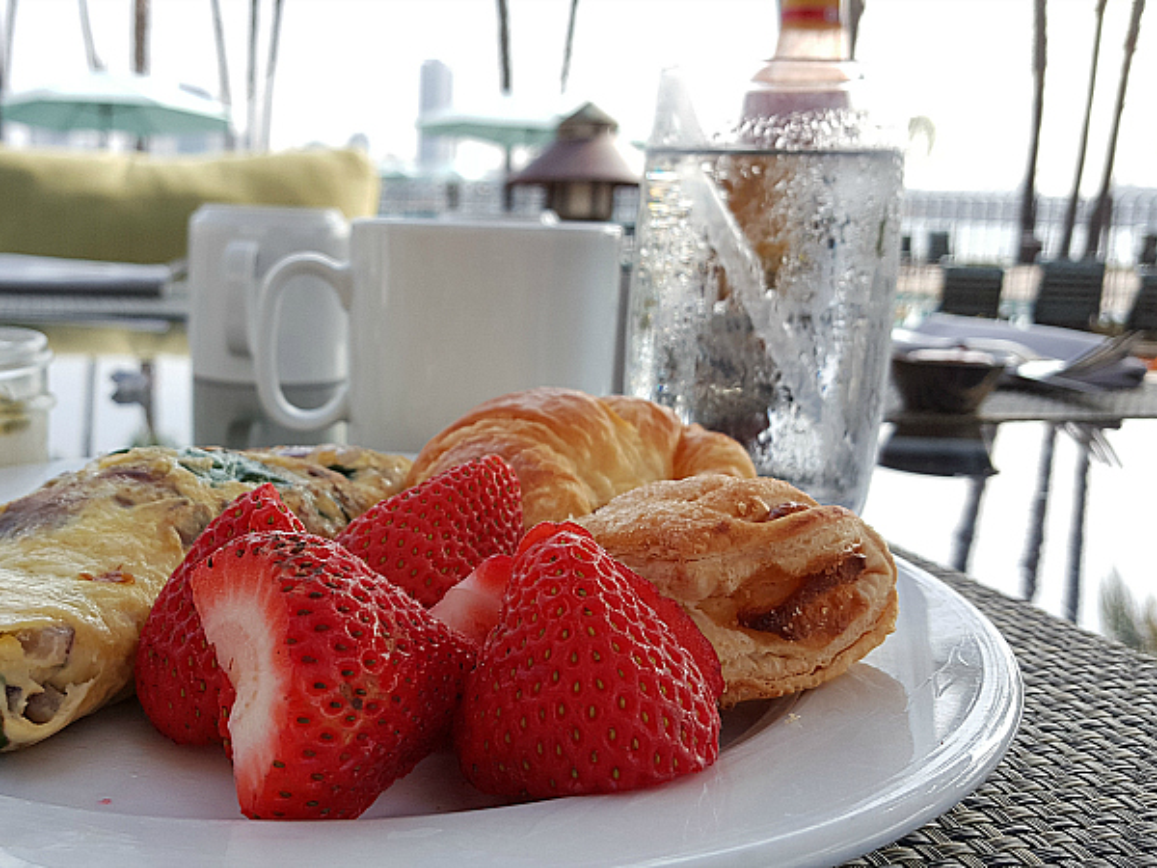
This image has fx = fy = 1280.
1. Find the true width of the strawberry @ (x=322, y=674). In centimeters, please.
3.9cm
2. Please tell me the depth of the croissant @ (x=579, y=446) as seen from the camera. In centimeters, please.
32.1cm
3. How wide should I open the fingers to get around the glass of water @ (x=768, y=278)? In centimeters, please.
8.0cm
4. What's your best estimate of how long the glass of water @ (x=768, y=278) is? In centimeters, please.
11.9cm
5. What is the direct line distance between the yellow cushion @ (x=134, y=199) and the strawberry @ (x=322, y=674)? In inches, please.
49.7in
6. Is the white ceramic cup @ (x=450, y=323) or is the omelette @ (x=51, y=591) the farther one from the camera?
the white ceramic cup
